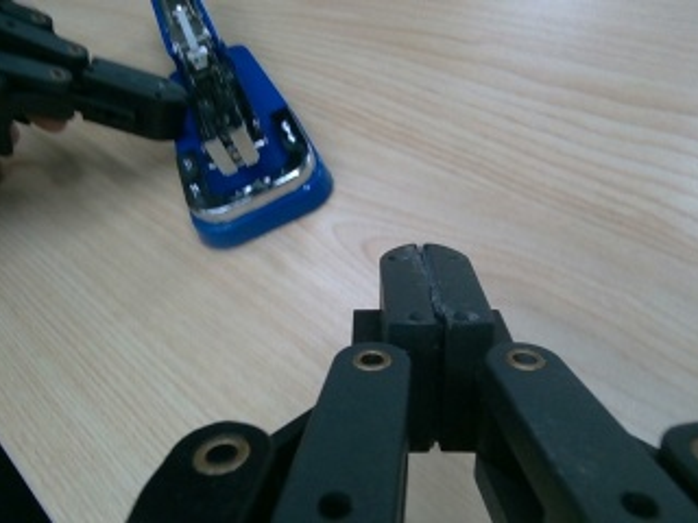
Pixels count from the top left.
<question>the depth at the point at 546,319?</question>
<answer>About 14.2 centimeters.</answer>
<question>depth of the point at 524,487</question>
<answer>About 6.4 centimeters.</answer>
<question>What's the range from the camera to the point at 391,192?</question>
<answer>About 18.9 centimeters.</answer>
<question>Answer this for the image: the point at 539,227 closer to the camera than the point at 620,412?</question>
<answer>No.</answer>
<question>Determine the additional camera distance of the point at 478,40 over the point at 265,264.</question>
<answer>About 5.3 centimeters.</answer>
